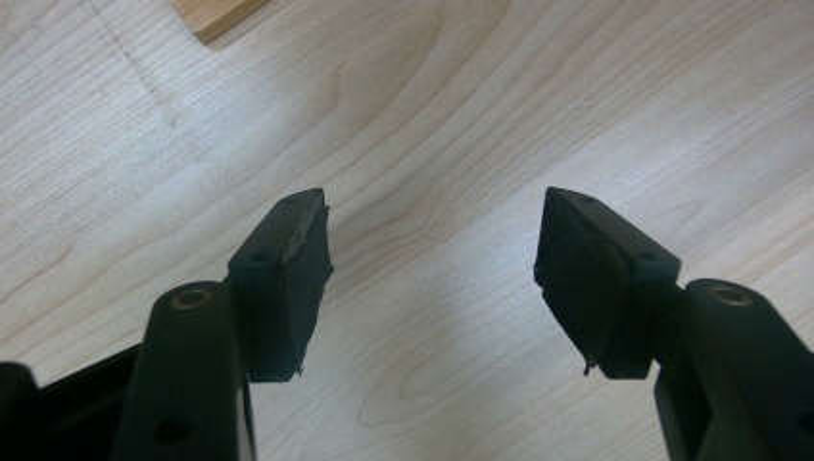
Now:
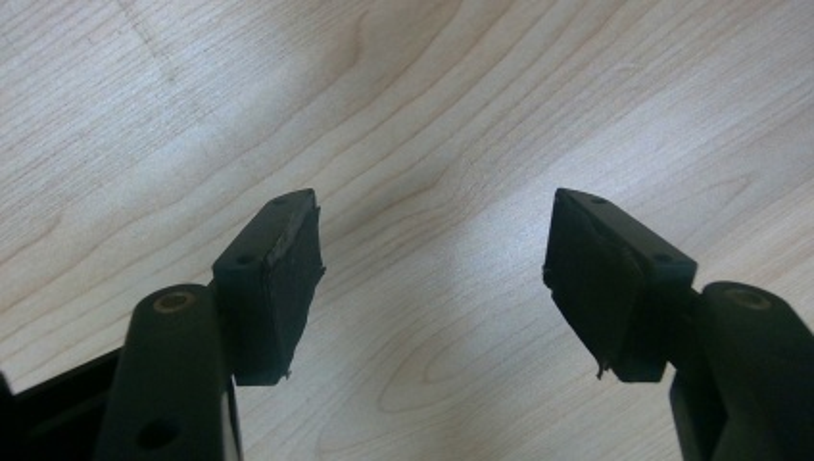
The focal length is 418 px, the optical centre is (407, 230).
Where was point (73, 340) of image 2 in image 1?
[80, 358]
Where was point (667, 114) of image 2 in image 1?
[619, 146]
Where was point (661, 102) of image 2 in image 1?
[613, 136]
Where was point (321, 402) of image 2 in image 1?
[305, 416]
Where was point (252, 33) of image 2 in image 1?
[244, 82]
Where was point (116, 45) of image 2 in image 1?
[125, 95]
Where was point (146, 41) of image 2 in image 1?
[152, 91]
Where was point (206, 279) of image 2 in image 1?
hidden
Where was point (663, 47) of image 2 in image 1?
[612, 87]
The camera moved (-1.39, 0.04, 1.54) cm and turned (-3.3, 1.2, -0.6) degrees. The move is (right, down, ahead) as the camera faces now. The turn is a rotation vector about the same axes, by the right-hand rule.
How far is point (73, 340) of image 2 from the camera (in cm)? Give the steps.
Match in image 1: (80, 358)
Lens distortion: small
With the camera's turn undone = (80, 358) rotated by (3.3, -1.2, 0.6) degrees = (70, 331)
Shift in y = 331 - 340 = -9 px, too small to triangulate
Depth by eye: about 15.9 cm
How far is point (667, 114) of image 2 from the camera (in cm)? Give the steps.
Match in image 1: (619, 146)
Lens distortion: small
With the camera's turn undone = (619, 146) rotated by (3.3, -1.2, 0.6) degrees = (612, 124)
Shift in x = 612 - 667 = -55 px
Pixels from centre = 612 - 407 = 205 px
Depth = (focal length * move right - pixels from centre * move ahead) / shift = (418 * (-1.39) - 205 * 1.54) / (-55) = (-581.02 - 315.7) / (-55) = -896.72 / (-55) = 16.3 cm
